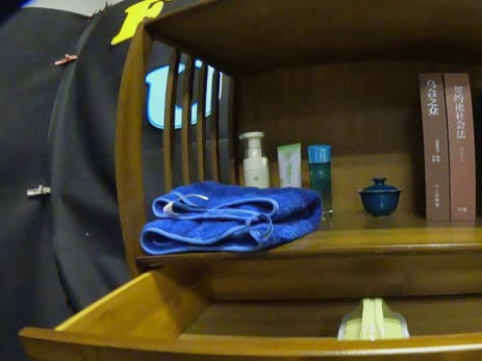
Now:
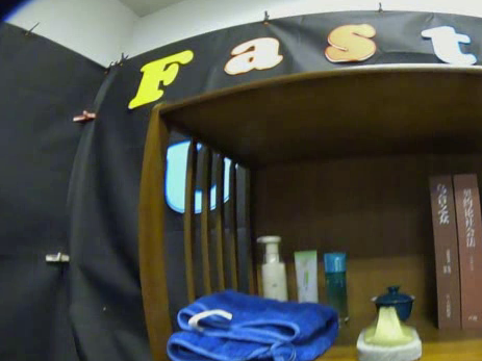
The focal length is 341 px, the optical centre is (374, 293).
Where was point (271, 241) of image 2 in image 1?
[253, 137]
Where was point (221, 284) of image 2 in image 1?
[201, 182]
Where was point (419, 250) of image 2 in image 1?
[406, 147]
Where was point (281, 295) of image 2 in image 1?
[263, 185]
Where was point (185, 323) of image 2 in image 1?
[160, 210]
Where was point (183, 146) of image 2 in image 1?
[166, 59]
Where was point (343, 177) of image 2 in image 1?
[329, 79]
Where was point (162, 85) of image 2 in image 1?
[147, 18]
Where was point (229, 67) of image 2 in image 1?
out of view
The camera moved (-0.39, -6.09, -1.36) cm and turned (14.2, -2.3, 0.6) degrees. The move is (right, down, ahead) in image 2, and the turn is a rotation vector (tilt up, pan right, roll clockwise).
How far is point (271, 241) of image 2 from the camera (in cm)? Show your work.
Same point in image 1: (253, 137)
Lens distortion: too large to triangulate
Depth by eye ≈ 56.8 cm
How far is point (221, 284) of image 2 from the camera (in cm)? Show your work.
Same point in image 1: (201, 182)
Lens distortion: too large to triangulate
Depth by eye ≈ 52.9 cm
